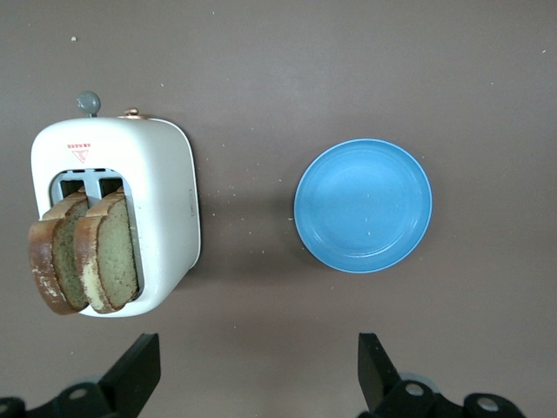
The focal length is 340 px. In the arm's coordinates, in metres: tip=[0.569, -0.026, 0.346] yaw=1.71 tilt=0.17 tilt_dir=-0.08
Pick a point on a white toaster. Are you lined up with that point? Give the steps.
White toaster: at (142, 154)
Where the gripper would land: (282, 195)
Gap right in the picture ≈ -0.136 m
Gap up in the picture ≈ 0.077 m
Picture right, in the arm's axes = (cos(yaw), sin(yaw)) = (cos(1.71), sin(1.71)) = (-0.139, 0.990)
Picture up, in the arm's axes = (-sin(yaw), cos(yaw)) = (-0.990, -0.139)
Move = gap right × picture right + gap up × picture up = -0.136 × (-0.139, 0.990) + 0.077 × (-0.990, -0.139) = (-0.057, -0.145) m
Target = tip + move = (0.569, -0.026) + (-0.057, -0.145) = (0.512, -0.171) m
Length of the move = √((-0.057)² + (-0.145)²) = 0.156 m
Lined up (within 0.02 m)? 0.156 ≥ 0.02, so no
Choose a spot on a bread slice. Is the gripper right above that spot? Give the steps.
Bread slice: at (50, 234)
Where the gripper would land: (282, 195)
Gap right in the picture ≈ -0.195 m
Gap up in the picture ≈ 0.014 m, after correcting for the viewing angle (in raw pixels, the point is below the landing spot)
Picture right, in the arm's axes = (cos(yaw), sin(yaw)) = (cos(1.71), sin(1.71)) = (-0.139, 0.990)
Picture up, in the arm's axes = (-sin(yaw), cos(yaw)) = (-0.990, -0.139)
Move = gap right × picture right + gap up × picture up = -0.195 × (-0.139, 0.990) + 0.014 × (-0.990, -0.139) = (0.013, -0.195) m
Target = tip + move = (0.569, -0.026) + (0.013, -0.195) = (0.582, -0.221) m
Length of the move = √(0.013² + (-0.195)²) = 0.195 m
Lined up (within 0.02 m)? 0.195 ≥ 0.02, so no
